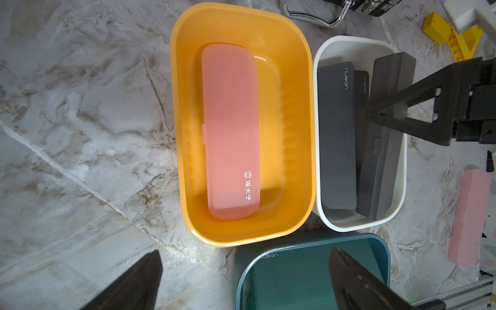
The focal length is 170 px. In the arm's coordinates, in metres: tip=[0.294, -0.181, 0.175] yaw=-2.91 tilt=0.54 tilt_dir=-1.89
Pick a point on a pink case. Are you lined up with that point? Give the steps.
Pink case: pixel (231, 142)
Where the gripper would land: (213, 201)
Error right in the picture ≈ 0.024 m
Error up in the picture ≈ 0.072 m
Picture right, in the arm's axes = (cos(yaw), sin(yaw)) = (cos(-2.91), sin(-2.91)) = (-0.973, -0.230)
Picture up, in the arm's axes = (-sin(yaw), cos(yaw)) = (0.230, -0.973)
Move = error right × picture right + error up × picture up = 0.024 × (-0.973, -0.230) + 0.072 × (0.230, -0.973) = (-0.007, -0.076) m
Target = tip + move = (0.294, -0.181) + (-0.007, -0.076) = (0.287, -0.257) m
Distance to move = √((-0.007)² + (-0.076)²) = 0.076 m
Lined up (within 0.02 m)? 0.076 ≥ 0.02, so no
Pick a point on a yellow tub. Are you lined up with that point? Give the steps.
Yellow tub: pixel (262, 31)
Where the gripper would land: (213, 201)
Error right in the picture ≈ 0.058 m
Error up in the picture ≈ 0.199 m
Picture right, in the arm's axes = (cos(yaw), sin(yaw)) = (cos(-2.91), sin(-2.91)) = (-0.973, -0.230)
Picture up, in the arm's axes = (-sin(yaw), cos(yaw)) = (0.230, -0.973)
Move = error right × picture right + error up × picture up = 0.058 × (-0.973, -0.230) + 0.199 × (0.230, -0.973) = (-0.011, -0.207) m
Target = tip + move = (0.294, -0.181) + (-0.011, -0.207) = (0.283, -0.388) m
Distance to move = √((-0.011)² + (-0.207)²) = 0.207 m
Lined up (within 0.02 m)? 0.207 ≥ 0.02, so no
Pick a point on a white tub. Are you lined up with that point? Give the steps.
White tub: pixel (341, 48)
Where the gripper would land: (213, 201)
Error right in the picture ≈ 0.172 m
Error up in the picture ≈ 0.195 m
Picture right, in the arm's axes = (cos(yaw), sin(yaw)) = (cos(-2.91), sin(-2.91)) = (-0.973, -0.230)
Picture up, in the arm's axes = (-sin(yaw), cos(yaw)) = (0.230, -0.973)
Move = error right × picture right + error up × picture up = 0.172 × (-0.973, -0.230) + 0.195 × (0.230, -0.973) = (-0.123, -0.229) m
Target = tip + move = (0.294, -0.181) + (-0.123, -0.229) = (0.171, -0.410) m
Distance to move = √((-0.123)² + (-0.229)²) = 0.260 m
Lined up (within 0.02 m)? 0.260 ≥ 0.02, so no
